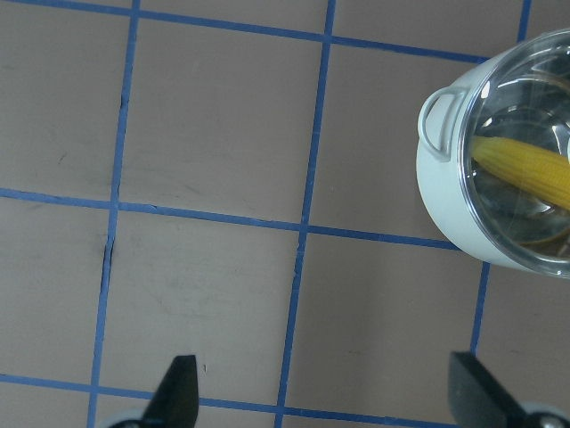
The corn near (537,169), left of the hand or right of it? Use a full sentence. Horizontally, the corn near (537,169) is offset from the gripper to the right.
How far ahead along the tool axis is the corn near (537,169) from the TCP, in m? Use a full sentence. The corn near (537,169) lies ahead of the gripper tips, along the gripper axis, by 0.283 m.
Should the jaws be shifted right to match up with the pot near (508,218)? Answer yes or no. yes
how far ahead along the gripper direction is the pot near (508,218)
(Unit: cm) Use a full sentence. Along the gripper's pointing direction, the pot near (508,218) lies ahead of the fingertips by 32.0 cm.
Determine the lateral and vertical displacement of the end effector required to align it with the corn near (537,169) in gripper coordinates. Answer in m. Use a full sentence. Aligning the claw with the corn near (537,169) in gripper coordinates takes 0.252 m right and 0.076 m up.
